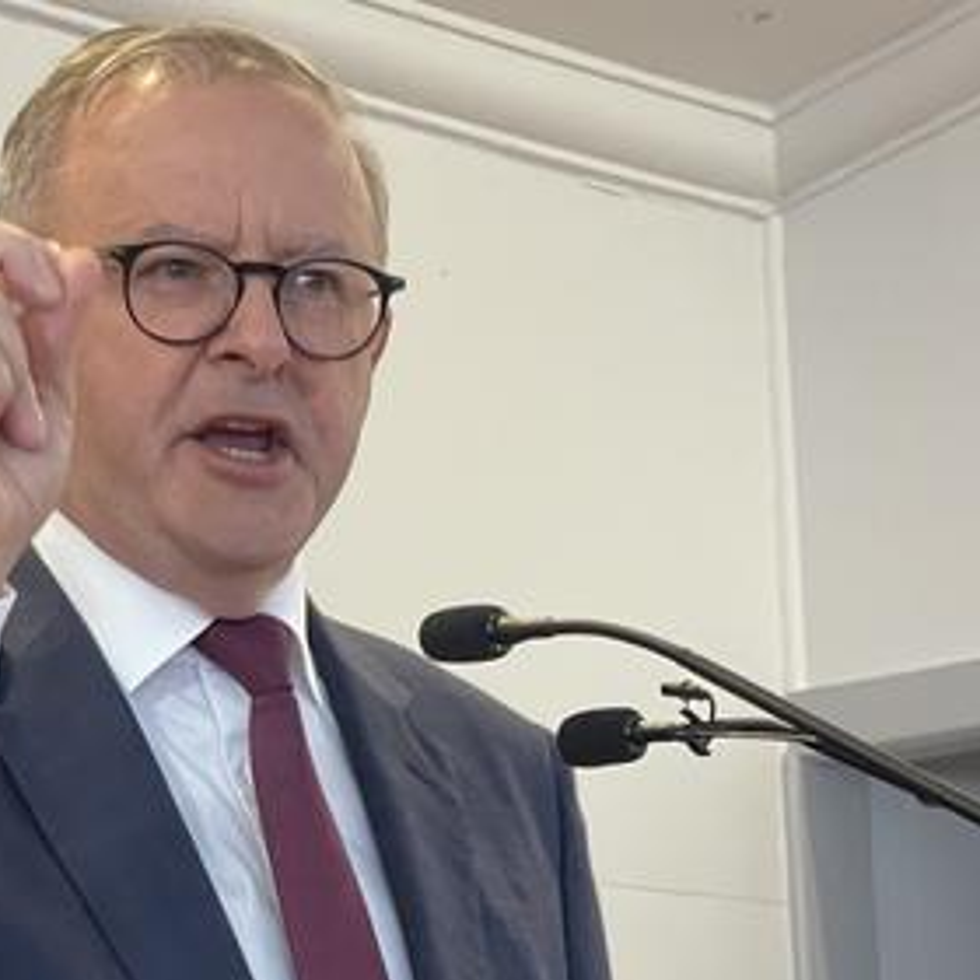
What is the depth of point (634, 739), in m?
1.898
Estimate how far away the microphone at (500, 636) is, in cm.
184.0
